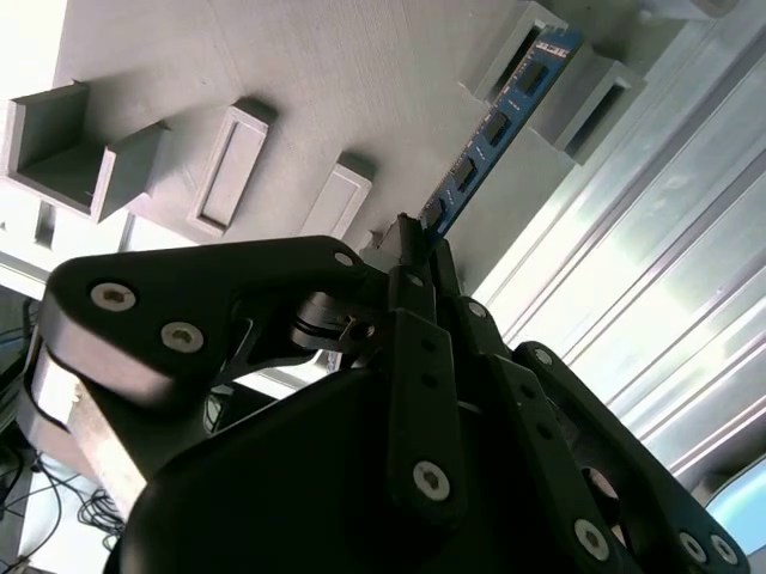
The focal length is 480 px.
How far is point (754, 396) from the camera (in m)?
0.271
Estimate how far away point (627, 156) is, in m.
0.205
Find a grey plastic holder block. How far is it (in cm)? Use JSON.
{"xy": [243, 132], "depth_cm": 19.0}
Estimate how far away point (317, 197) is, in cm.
20.4
